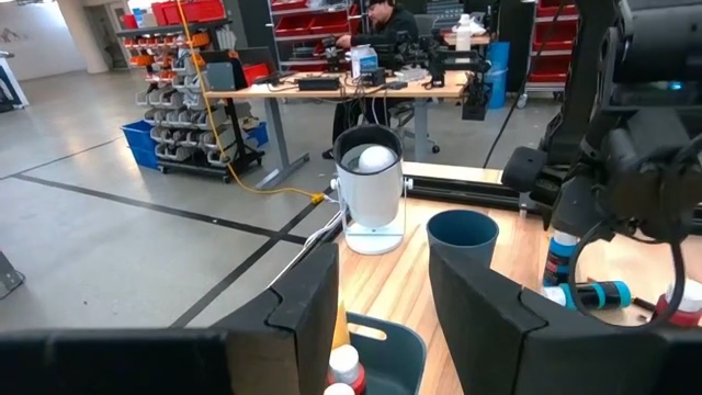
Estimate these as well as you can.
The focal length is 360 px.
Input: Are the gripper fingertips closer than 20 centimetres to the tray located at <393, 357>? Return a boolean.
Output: false
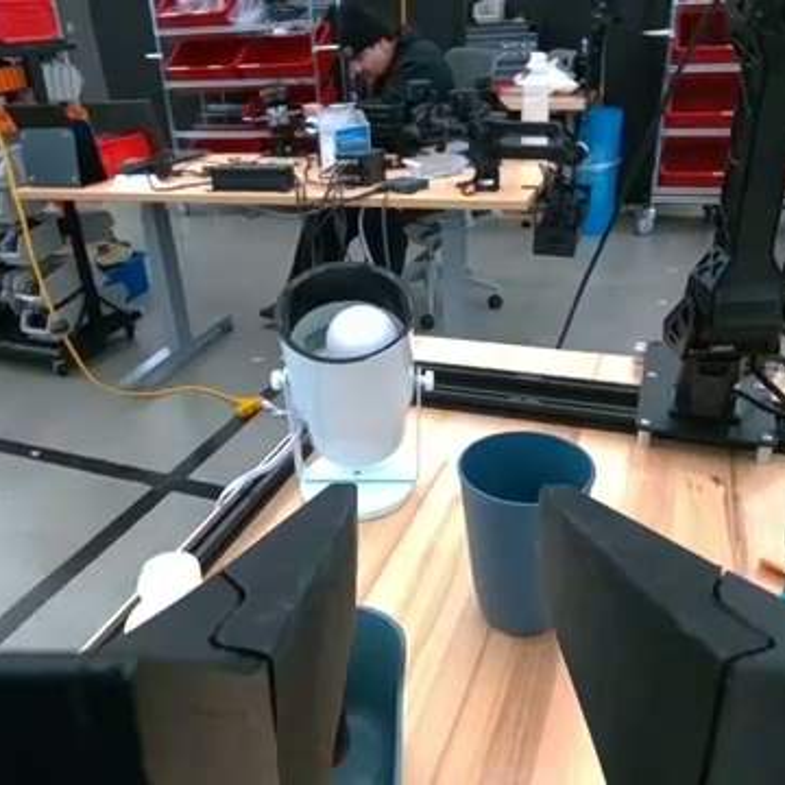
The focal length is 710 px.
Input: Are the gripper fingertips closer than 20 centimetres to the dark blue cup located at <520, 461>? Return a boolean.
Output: false
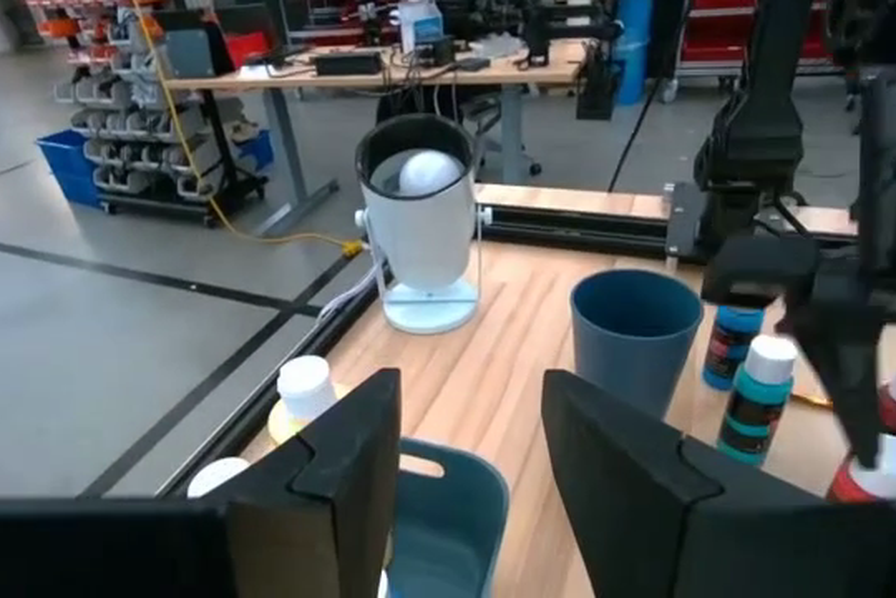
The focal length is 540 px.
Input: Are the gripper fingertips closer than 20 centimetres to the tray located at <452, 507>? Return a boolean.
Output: false
